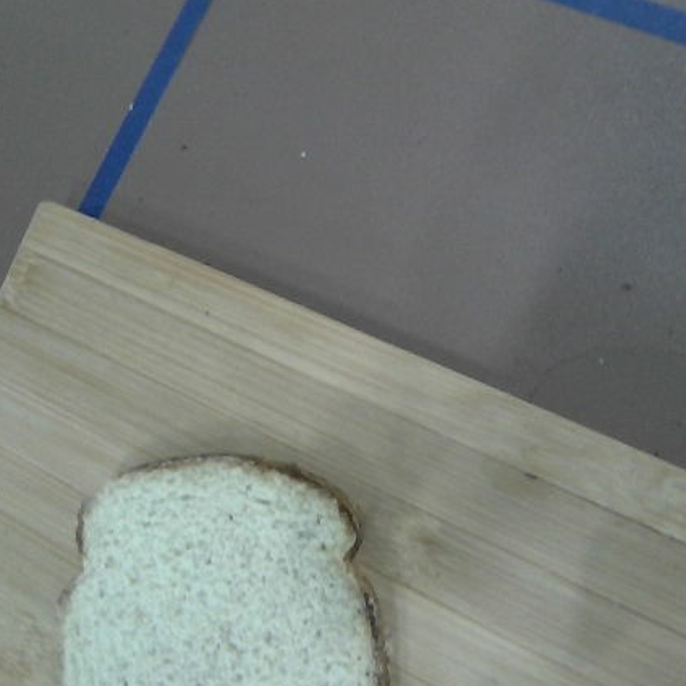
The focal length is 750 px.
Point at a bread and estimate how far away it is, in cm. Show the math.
Pixel: (224, 639)
Opposite edges: (65, 613), (374, 613)
Apparent size = 374 - 65 = 309 px
Real size ≈ 9.9 cm
Depth = focal length * real size / apparent size = 750 * 9.9 / 309 = 24.0 cm
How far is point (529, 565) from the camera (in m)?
0.213
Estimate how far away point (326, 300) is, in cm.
25.3
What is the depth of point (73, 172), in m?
0.284
